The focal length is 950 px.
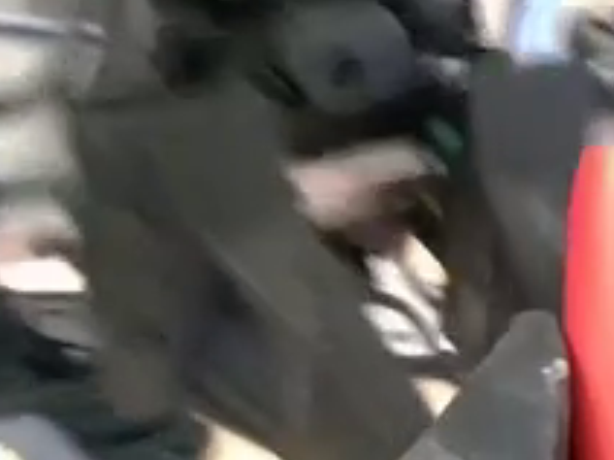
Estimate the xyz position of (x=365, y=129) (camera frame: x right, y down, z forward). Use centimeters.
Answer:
(1.2, -2.0, 18.7)

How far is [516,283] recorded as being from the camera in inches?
5.96

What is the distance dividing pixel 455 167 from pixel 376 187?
0.70 inches

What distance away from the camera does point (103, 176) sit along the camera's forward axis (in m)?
0.158

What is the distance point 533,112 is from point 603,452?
0.314 ft

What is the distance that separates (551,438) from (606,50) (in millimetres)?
140

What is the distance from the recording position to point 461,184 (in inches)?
6.85

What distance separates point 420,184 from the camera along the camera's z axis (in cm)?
19.1

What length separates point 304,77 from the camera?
7.13 inches

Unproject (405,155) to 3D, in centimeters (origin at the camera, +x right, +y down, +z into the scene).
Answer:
(2.0, -1.5, 18.9)

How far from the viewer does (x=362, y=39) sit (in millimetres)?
184

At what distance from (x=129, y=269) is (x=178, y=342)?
1.5 cm

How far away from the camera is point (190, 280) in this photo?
0.527 feet

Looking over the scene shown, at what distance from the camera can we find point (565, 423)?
0.082m

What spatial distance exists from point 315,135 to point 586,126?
5.2 centimetres

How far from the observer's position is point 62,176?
17.6cm

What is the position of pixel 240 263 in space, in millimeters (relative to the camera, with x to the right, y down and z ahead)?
(-9, 5, 147)

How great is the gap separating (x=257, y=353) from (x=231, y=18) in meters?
0.065
